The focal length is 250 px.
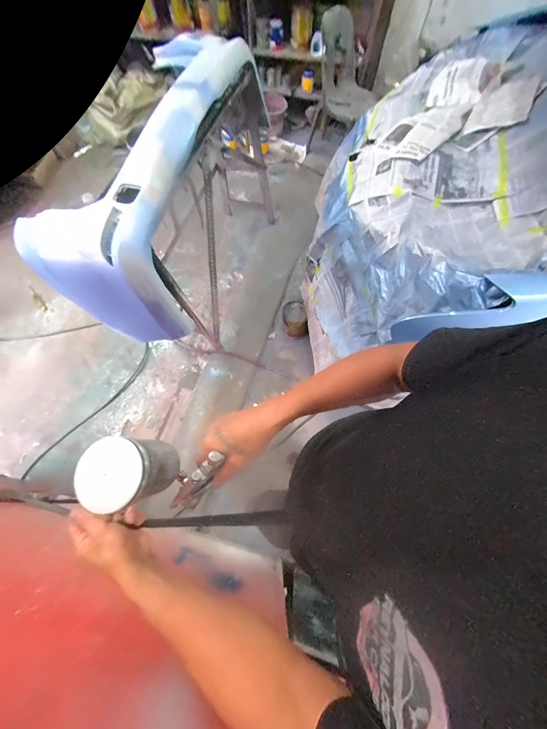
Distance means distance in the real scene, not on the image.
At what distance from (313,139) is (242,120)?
0.784 metres

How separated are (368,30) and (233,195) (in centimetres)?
122.2

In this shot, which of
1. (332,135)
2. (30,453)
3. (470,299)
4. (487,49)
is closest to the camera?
(470,299)

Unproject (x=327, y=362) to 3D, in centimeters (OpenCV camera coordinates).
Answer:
(25.9, -0.8, 122.3)

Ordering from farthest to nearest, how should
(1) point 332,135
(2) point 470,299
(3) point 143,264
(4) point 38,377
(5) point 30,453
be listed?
(1) point 332,135, (4) point 38,377, (5) point 30,453, (3) point 143,264, (2) point 470,299

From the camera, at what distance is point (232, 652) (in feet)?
0.963

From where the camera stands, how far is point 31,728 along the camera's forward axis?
0.336 m

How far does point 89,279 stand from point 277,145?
1971 mm

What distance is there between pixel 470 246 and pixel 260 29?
2.194 metres

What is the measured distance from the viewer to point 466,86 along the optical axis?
0.921 meters

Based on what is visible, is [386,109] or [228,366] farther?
[228,366]

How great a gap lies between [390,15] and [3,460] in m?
3.464

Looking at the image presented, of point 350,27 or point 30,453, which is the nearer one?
point 30,453

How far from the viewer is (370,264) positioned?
0.861 metres

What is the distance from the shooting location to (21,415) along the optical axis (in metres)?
1.437

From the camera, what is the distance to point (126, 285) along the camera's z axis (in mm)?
864

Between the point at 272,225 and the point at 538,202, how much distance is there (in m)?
1.458

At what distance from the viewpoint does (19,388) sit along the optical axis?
1.499m

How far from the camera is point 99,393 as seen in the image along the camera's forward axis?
1537mm

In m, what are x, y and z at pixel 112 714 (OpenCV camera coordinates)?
(-0.244, 0.531, 0.386)

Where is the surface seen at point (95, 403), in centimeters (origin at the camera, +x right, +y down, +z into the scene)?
(-106.4, 23.1, 152.6)

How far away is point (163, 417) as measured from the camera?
4.774 feet
